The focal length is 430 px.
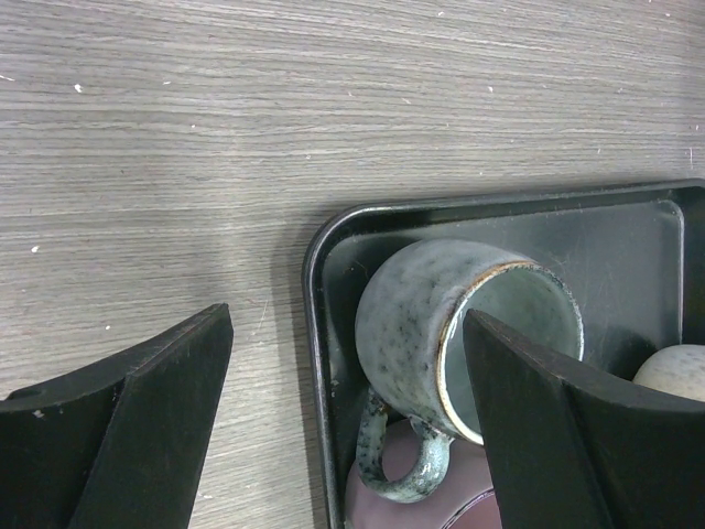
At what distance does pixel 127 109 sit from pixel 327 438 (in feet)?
0.605

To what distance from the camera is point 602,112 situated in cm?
30.5

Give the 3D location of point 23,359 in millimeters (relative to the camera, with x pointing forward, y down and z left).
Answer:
(187, 41, 144)

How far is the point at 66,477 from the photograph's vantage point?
0.065m

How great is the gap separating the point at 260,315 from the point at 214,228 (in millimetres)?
50

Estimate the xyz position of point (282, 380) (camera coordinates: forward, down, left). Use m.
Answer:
(0.232, 0.062, 0.038)

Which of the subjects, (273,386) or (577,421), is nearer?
(577,421)

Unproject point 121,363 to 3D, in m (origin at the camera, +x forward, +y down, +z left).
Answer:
(0.092, 0.021, 0.050)

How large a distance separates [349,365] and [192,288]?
95 mm

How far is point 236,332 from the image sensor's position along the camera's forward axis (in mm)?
221

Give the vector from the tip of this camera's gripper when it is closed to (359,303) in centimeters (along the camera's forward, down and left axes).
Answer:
(7.0, 0.2, -0.6)

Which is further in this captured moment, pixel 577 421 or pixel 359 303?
pixel 359 303

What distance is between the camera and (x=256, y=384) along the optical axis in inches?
8.94

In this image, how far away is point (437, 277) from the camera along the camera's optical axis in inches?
7.03

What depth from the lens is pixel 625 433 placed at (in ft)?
0.204

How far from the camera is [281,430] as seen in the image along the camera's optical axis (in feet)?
0.770

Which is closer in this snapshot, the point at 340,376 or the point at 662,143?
the point at 340,376

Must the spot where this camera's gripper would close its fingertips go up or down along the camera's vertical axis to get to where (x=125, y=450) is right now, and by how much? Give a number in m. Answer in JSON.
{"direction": "down", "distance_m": 0.018}

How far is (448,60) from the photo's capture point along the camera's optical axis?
255 millimetres

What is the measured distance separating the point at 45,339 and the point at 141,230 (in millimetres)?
63

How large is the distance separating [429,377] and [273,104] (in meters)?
0.152

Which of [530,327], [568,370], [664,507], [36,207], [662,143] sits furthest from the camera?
[662,143]

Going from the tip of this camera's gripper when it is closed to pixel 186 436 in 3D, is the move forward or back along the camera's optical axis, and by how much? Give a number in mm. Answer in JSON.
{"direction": "back", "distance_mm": 40}

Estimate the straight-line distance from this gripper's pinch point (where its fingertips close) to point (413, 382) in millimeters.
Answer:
48

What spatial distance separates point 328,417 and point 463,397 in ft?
0.239

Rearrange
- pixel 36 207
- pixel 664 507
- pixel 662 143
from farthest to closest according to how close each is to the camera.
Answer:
pixel 662 143 → pixel 36 207 → pixel 664 507

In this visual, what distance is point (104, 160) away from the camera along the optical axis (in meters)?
0.192
